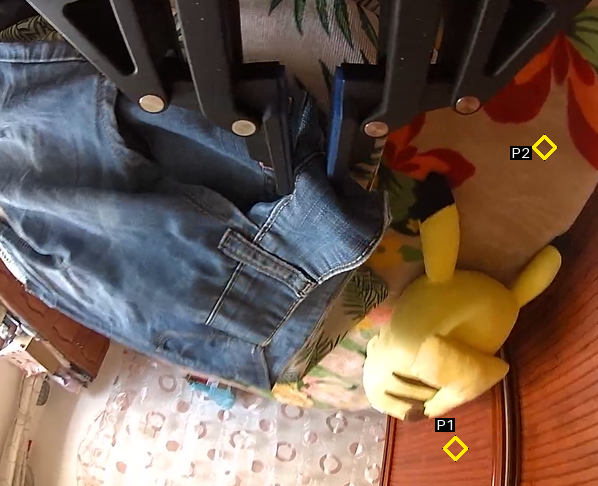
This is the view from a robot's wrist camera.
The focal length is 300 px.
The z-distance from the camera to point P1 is 0.547 meters.
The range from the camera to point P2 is 0.288 meters.
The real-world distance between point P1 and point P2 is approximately 0.702 meters.
